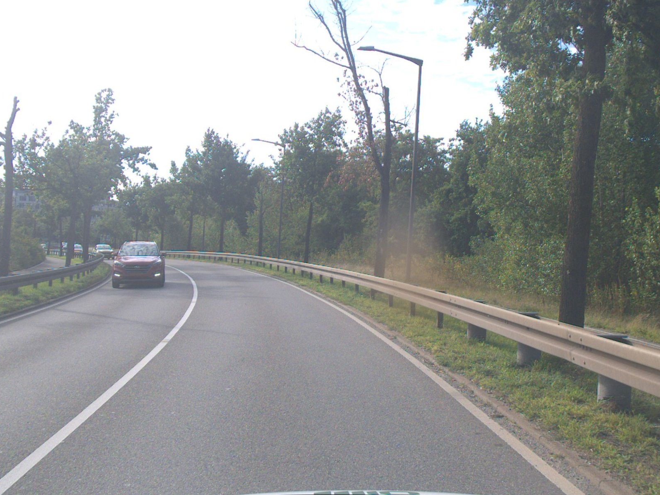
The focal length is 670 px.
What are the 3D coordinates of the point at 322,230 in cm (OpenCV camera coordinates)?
(-64, -147, 6123)

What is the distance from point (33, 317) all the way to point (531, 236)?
1445 cm

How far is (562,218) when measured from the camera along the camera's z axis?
18099 millimetres

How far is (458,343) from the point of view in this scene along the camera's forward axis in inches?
380

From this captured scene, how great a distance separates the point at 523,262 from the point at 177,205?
49.5 meters

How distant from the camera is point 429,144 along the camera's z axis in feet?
187

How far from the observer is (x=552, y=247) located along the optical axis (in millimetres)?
18117

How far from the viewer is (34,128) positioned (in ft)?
85.9

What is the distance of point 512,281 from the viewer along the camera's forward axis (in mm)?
20699

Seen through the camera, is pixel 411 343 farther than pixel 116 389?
Yes

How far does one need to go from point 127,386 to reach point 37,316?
8.93 meters

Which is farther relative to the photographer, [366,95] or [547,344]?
[366,95]

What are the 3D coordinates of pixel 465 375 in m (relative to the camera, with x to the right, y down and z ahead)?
(1.55, 1.40, 7.62)

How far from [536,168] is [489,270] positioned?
18.5 feet

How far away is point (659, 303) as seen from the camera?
17105mm

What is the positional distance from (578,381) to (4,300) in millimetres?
14502

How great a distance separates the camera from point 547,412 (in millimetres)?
5697

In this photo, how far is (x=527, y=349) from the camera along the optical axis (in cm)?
779

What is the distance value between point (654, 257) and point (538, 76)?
8.85 m

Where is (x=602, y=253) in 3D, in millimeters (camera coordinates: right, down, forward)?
(7199, 137, 17571)

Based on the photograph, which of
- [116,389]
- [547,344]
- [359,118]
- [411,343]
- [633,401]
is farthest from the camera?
[359,118]

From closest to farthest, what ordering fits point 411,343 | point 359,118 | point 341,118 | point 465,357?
point 465,357 → point 411,343 → point 359,118 → point 341,118

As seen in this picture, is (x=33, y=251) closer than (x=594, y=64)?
No
